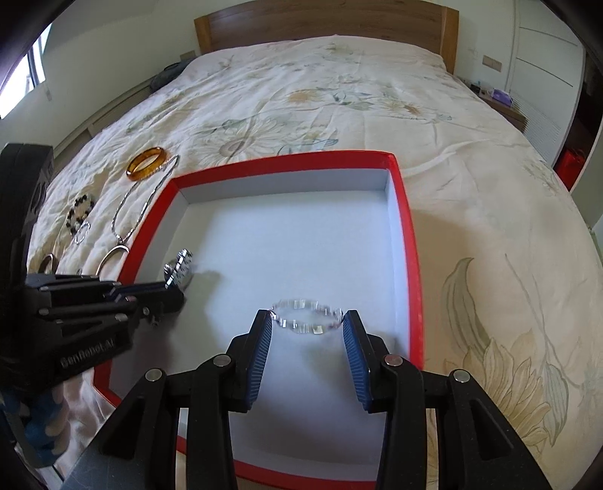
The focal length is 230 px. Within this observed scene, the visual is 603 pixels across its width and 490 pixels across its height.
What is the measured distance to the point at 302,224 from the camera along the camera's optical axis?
0.18 meters

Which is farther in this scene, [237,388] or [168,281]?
[168,281]

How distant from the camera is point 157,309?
13.4 cm

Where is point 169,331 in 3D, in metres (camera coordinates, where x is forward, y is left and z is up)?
(0.144, 0.102, -0.055)

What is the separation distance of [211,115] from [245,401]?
464mm

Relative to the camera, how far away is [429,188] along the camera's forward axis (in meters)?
0.19

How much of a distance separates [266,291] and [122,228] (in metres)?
0.21

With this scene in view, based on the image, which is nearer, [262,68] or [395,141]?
[395,141]

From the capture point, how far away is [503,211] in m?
0.17

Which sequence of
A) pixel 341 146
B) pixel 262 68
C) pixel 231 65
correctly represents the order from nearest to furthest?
pixel 341 146 → pixel 262 68 → pixel 231 65

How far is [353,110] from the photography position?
0.31 m

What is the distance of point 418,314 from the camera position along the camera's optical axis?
96mm

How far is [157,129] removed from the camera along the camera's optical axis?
34.0 centimetres

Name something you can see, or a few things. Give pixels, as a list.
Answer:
- beaded bracelet [77,213]
- twisted silver hoop [306,320]

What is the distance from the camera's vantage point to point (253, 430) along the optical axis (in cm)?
10.5

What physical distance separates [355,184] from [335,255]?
0.212ft

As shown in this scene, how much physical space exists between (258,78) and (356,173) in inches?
23.19

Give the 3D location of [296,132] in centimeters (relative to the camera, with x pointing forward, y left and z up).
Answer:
(26.9, 1.4, 16.1)
